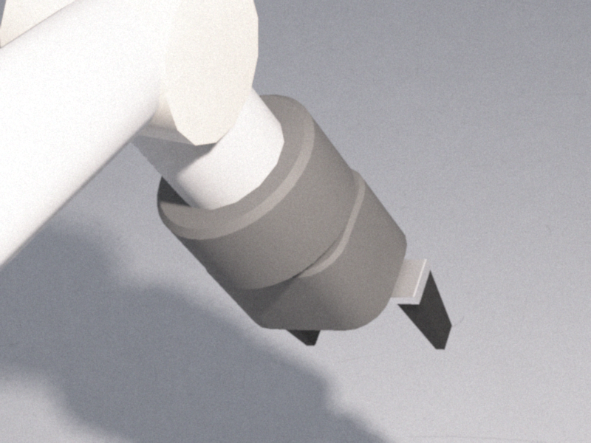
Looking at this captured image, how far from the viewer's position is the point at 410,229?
1104mm

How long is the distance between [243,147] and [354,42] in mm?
941

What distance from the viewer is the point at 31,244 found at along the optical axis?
3.740 ft

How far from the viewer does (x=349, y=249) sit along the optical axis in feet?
1.730

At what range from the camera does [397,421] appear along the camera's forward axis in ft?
2.975

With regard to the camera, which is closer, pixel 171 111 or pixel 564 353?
pixel 171 111

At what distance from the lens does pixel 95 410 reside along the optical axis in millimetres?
947

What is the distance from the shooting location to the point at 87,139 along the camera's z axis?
15.06 inches

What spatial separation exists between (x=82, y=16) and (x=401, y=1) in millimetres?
1105

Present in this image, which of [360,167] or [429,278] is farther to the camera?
[360,167]

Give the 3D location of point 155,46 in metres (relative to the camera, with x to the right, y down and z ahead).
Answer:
(-0.047, -0.059, 0.437)

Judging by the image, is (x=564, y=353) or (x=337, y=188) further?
(x=564, y=353)

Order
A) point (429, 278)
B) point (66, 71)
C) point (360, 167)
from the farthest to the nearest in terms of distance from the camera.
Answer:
1. point (360, 167)
2. point (429, 278)
3. point (66, 71)

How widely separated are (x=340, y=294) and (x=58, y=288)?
588mm

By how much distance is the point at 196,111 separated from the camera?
46.0 centimetres

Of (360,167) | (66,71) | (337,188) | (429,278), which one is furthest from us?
(360,167)

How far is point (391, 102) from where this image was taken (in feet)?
4.250

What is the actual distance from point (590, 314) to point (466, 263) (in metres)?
0.116

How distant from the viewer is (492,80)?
1.313 metres

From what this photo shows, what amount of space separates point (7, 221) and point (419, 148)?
0.902 m

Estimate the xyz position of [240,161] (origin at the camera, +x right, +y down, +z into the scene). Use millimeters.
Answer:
(-21, -23, 496)

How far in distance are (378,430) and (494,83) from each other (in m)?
0.517

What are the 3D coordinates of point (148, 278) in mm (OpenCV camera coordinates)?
(-123, 48, 1080)
